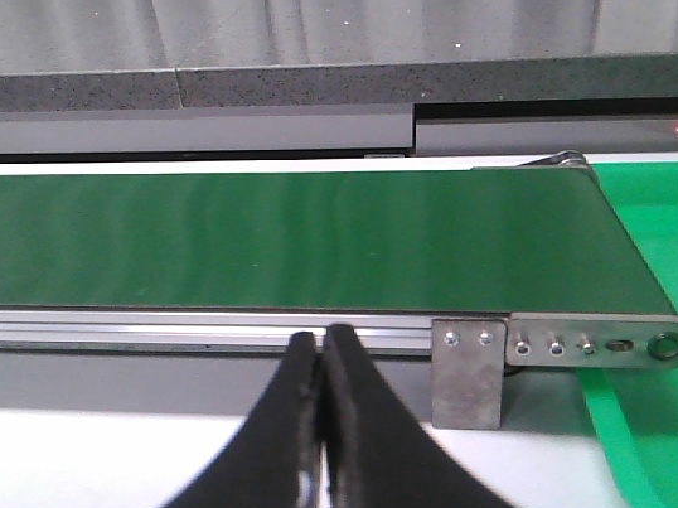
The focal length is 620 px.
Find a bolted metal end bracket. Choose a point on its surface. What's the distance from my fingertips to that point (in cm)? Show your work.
Where the fingertips would meet: at (332, 376), depth: about 11.7 cm
Bolted metal end bracket: at (466, 346), depth: about 29.1 cm
Forward = object depth - fingertip depth = 29.1 - 11.7 = 17.4 cm
Right of the fingertips: about 6.7 cm
Down from the fingertips: about 3.3 cm
Total distance = sqrt(forward^2 + right^2 + down^2) = sqrt(17.4^2 + 6.7^2 + 3.3^2) = 18.9 cm
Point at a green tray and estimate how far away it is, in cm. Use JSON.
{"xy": [657, 419], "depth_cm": 31.0}
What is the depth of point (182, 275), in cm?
32.7
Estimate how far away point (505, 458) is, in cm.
30.1
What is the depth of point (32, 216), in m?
0.396
